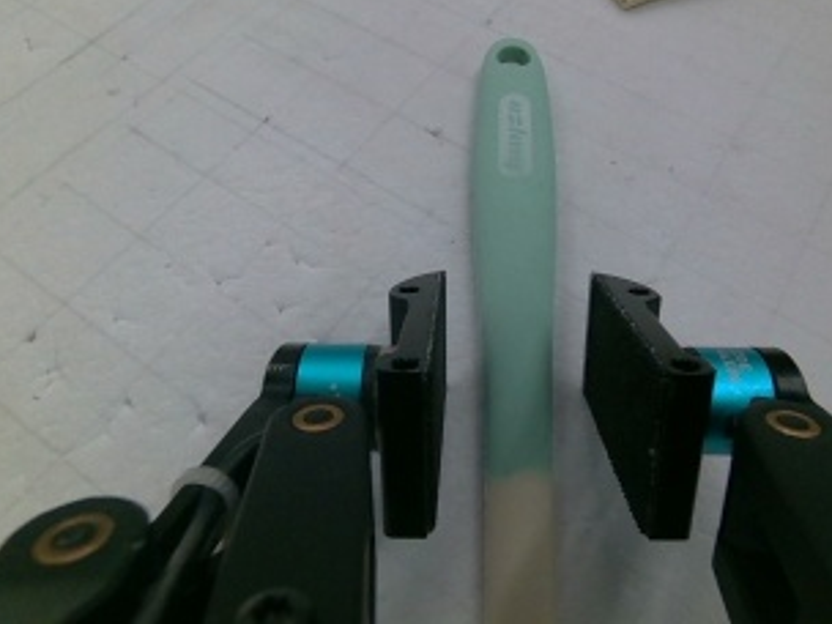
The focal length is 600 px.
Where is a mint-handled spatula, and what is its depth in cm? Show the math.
Pixel: (513, 283)
Edge pixels: (480, 331), (551, 331)
Apparent size = 551 - 480 = 71 px
Actual size: about 1.3 cm
Distance = focal length * actual size / apparent size = 600 * 1.3 / 71 = 11.0 cm
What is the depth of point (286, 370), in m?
0.079
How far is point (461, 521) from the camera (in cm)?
9.9
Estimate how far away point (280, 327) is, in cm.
11.6
